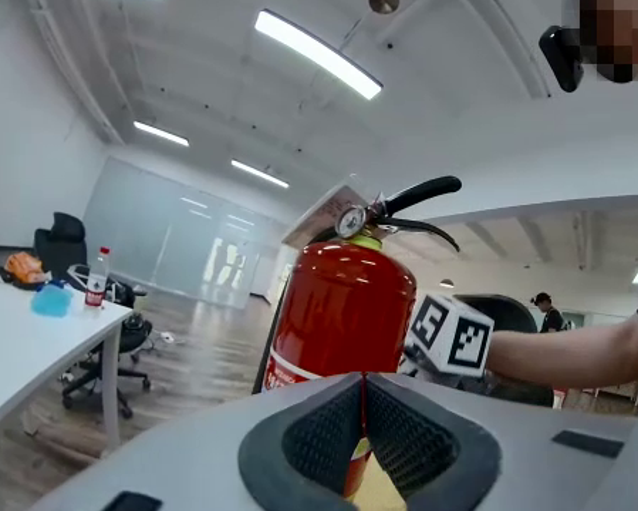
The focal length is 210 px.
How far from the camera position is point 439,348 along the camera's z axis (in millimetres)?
177

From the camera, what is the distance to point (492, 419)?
0.147 feet

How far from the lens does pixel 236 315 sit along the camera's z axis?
4.27 meters

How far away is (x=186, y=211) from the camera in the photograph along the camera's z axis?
4663 millimetres

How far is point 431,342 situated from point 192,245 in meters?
5.37

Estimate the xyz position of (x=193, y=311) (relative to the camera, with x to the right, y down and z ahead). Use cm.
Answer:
(-231.0, 97.2, 371.6)

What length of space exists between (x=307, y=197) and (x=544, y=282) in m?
6.28

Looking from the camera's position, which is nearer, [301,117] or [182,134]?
[301,117]

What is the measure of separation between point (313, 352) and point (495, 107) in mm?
3009

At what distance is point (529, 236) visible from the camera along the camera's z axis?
2.92 meters

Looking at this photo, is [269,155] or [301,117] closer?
[301,117]

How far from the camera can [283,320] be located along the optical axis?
193 mm

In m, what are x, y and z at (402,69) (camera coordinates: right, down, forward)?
(0.864, -2.209, 1.948)

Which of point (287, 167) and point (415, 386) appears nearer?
point (415, 386)

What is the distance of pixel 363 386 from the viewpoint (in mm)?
95

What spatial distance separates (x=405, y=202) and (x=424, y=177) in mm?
2764

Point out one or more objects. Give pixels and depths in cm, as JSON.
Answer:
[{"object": "extinguisher", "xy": [340, 311], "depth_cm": 16.4}]

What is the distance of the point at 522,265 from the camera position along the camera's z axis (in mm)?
3785
